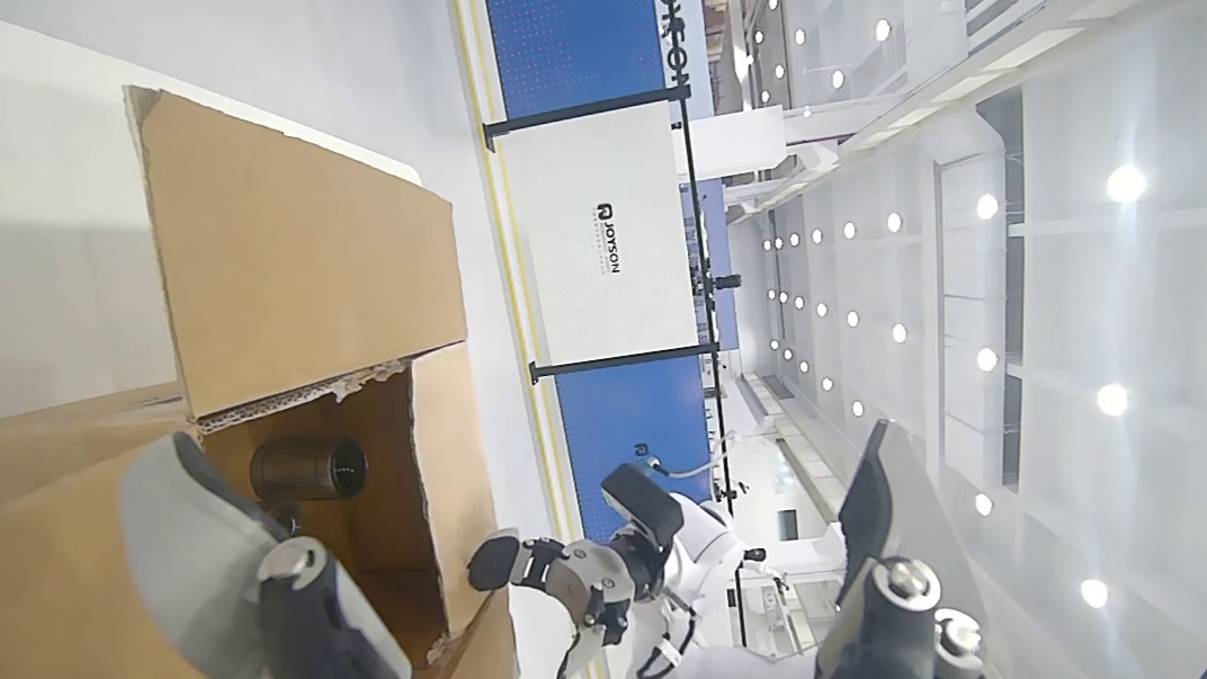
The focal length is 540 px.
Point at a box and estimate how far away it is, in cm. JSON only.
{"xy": [309, 271], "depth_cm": 26.1}
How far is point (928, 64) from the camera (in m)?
4.478
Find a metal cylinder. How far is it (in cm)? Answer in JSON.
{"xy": [288, 470], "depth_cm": 40.8}
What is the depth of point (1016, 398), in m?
4.715
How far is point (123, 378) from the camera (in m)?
0.325
